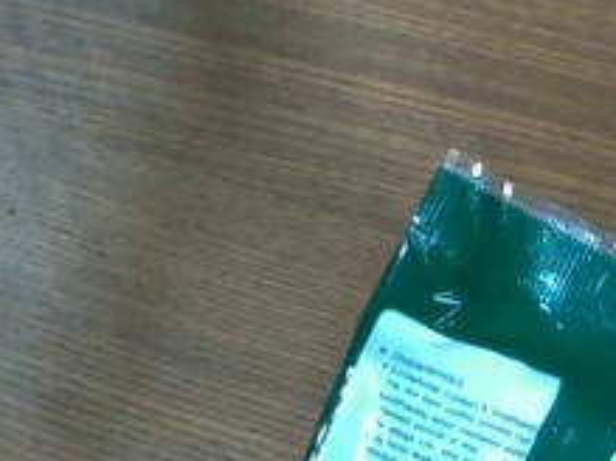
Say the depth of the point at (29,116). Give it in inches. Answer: 10.4 inches.
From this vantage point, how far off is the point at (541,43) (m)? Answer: 0.261 metres.
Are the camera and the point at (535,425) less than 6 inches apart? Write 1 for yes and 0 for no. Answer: 0
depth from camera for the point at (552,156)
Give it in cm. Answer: 25.6 centimetres.
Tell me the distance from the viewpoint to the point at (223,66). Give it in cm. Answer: 26.3 centimetres.
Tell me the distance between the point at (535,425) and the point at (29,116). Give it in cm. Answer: 16.2 centimetres.
